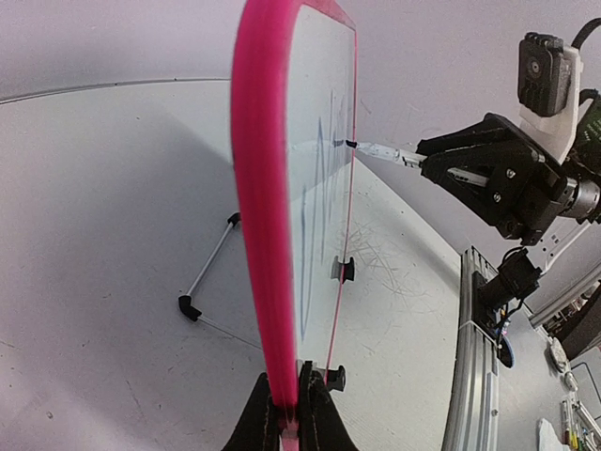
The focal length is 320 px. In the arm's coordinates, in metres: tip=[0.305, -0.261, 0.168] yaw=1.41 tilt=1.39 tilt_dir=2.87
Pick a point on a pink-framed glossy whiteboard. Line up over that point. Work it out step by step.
Pink-framed glossy whiteboard: pixel (286, 229)
Spot straight below the gripper: (181, 448)
Gap right in the picture ≈ -0.034 m, after correcting for the viewing angle (in raw pixels, the point is right of the landing spot)
Gap up in the picture ≈ -0.007 m, after correcting for the viewing angle (in raw pixels, the point is above the landing spot)
Picture right, in the arm's axes = (cos(yaw), sin(yaw)) = (cos(1.41), sin(1.41)) = (0.160, 0.987)
Picture up, in the arm's axes = (-sin(yaw), cos(yaw)) = (-0.987, 0.160)
Move = gap right · picture right + gap up · picture up = -0.034 · (0.160, 0.987) + (-0.007) · (-0.987, 0.160) = (0.001, -0.035) m
New position = tip + move = (0.305, -0.261) + (0.001, -0.035) = (0.306, -0.296) m
Length of the move = √(0.001² + (-0.035)²) = 0.035 m
Lined up before the move (within 0.02 m)? 0.035 ≥ 0.02, so no
